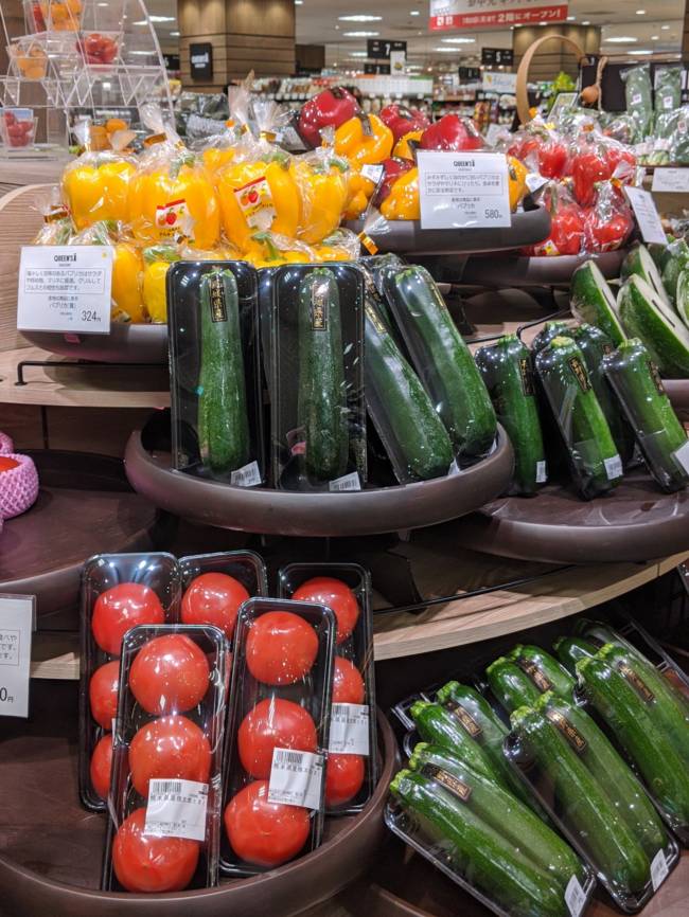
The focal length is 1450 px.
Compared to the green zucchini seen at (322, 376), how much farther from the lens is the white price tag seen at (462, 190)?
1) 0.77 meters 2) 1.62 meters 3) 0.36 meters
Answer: 3)
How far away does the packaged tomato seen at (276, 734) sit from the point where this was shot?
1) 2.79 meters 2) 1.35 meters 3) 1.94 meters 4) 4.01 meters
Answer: 2)
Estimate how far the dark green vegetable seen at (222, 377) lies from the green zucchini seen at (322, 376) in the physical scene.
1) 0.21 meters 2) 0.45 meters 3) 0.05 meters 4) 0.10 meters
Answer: 4)
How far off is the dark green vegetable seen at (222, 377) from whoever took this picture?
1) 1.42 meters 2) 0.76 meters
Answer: 1)
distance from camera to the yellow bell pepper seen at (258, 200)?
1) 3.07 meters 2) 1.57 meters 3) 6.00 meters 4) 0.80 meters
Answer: 2)
